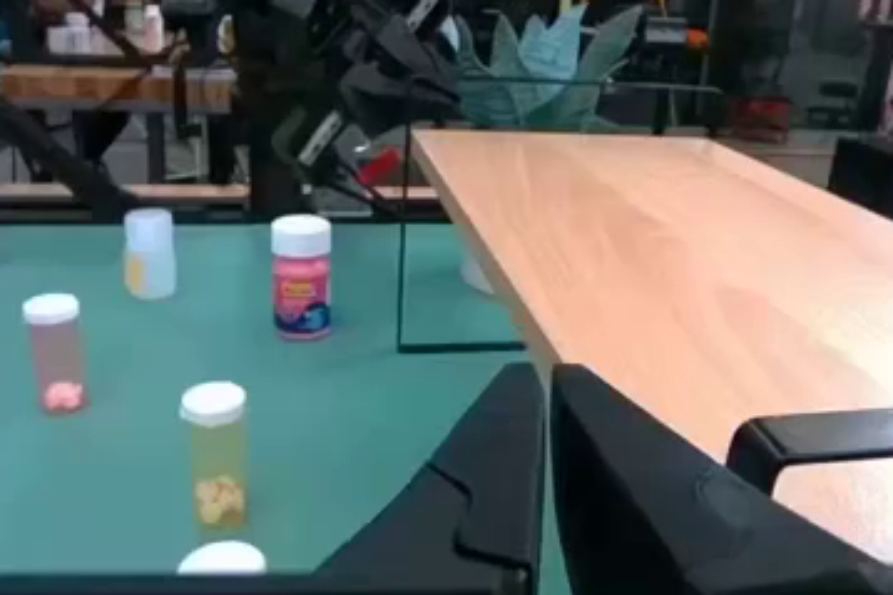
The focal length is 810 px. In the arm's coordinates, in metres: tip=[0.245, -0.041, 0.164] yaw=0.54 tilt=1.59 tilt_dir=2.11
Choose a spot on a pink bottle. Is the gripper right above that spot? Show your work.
Pink bottle: at (299, 232)
Where the gripper would land: below the image
Error right in the image ≈ -0.121 m
Error up in the image ≈ 0.398 m
Image right, in the arm's axes = (cos(yaw), sin(yaw)) = (cos(0.54), sin(0.54)) = (0.858, 0.514)
Image up, in the arm's axes = (-sin(yaw), cos(yaw)) = (-0.514, 0.858)
Move = error right × image right + error up × image up = -0.121 × (0.858, 0.514) + 0.398 × (-0.514, 0.858) = (-0.308, 0.279) m
Goal = tip + move = (0.245, -0.041) + (-0.308, 0.279) = (-0.063, 0.238) m
Length of the move = √((-0.308)² + 0.279²) = 0.416 m
Lined up (within 0.02 m)? 0.416 ≥ 0.02, so no
